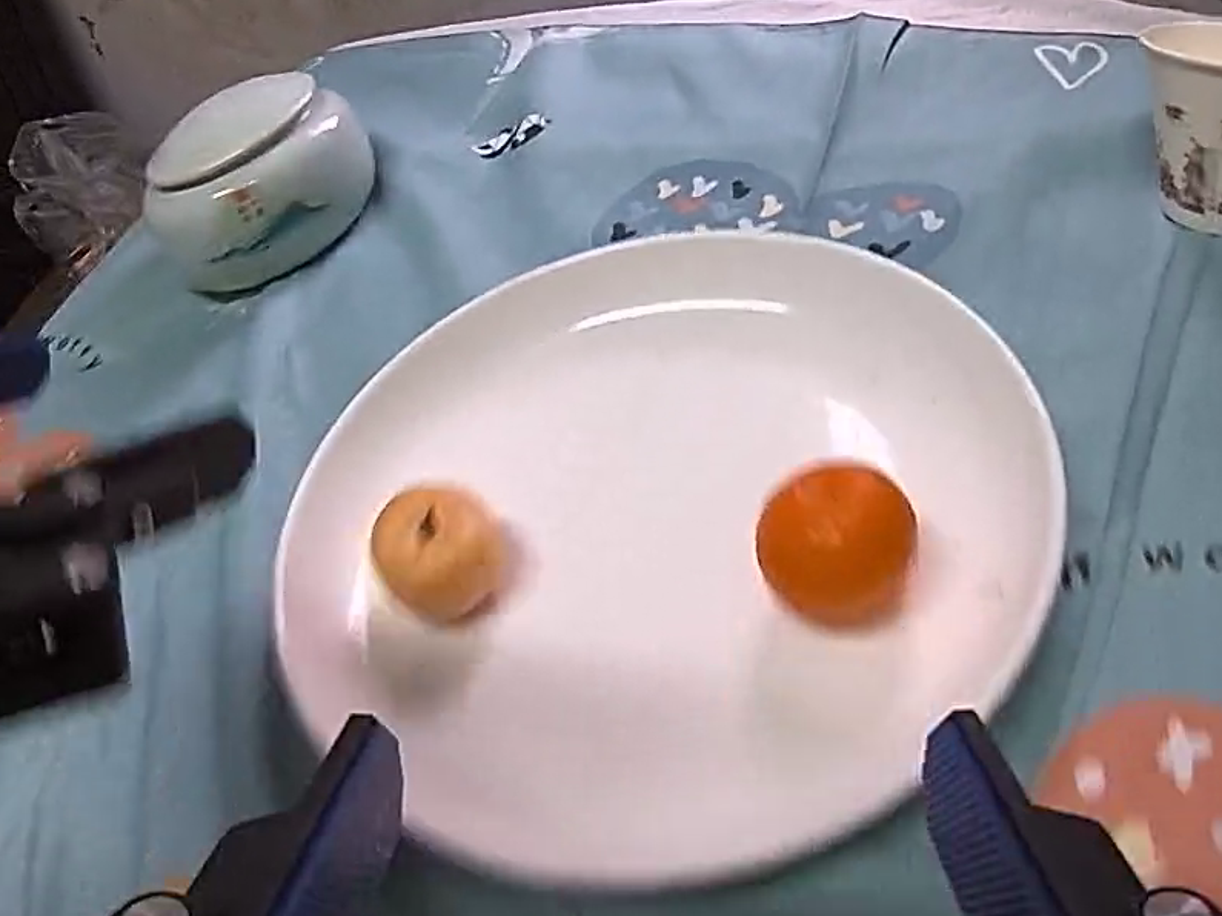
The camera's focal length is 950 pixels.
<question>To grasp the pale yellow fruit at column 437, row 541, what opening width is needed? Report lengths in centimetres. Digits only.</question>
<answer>4.1</answer>
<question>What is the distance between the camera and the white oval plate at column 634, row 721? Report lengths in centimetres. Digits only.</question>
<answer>26.7</answer>
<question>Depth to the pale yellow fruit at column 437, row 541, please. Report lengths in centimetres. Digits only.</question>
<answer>28.9</answer>
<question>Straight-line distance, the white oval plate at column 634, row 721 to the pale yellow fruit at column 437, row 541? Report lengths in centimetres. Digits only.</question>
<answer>8.3</answer>
